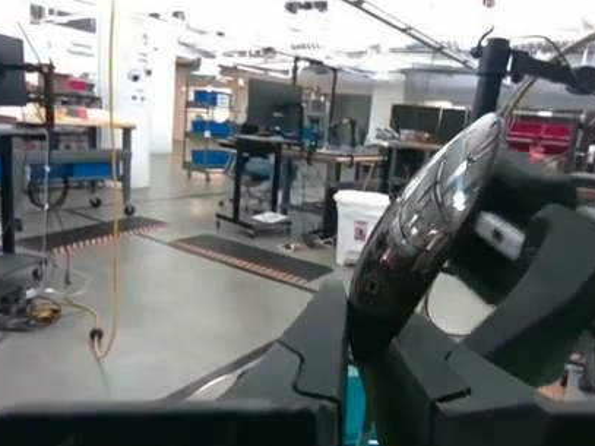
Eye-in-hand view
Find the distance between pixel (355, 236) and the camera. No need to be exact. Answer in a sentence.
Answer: In this image, the depth of pixel (355, 236) is roughly 13 feet.
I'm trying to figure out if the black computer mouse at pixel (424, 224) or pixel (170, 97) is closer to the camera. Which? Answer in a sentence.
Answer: Of the black computer mouse at pixel (424, 224) and pixel (170, 97), the shallower in depth is the black computer mouse at pixel (424, 224).
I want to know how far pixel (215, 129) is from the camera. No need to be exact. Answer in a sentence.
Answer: The distance between the lens and pixel (215, 129) is 19 feet.
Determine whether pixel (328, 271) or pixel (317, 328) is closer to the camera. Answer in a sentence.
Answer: Comparing how far pixel (328, 271) and pixel (317, 328) are from the camera, the nearer is pixel (317, 328).
